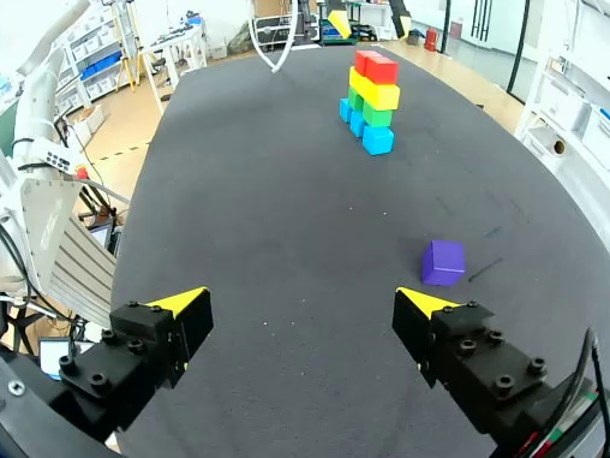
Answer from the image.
How far does point (354, 250) lie from the point of view of this shot in cm? -> 23.6
Estimate depth: the purple cube located at (443, 261). (in cm) -> 18.6
Distance from camera to point (519, 241) minus distance to point (378, 404): what is it in cm? -> 6.7
How much more distant than point (491, 198) is point (196, 125) in cm? -> 14.2
Checking: how far is point (449, 323) from my camera right now in cm? -> 6.3
Please determine how far apart point (449, 323) and the purple cube located at (443, 261) are. (in cm) -> 14.2
distance from camera to point (323, 21) in cm? -> 278.8
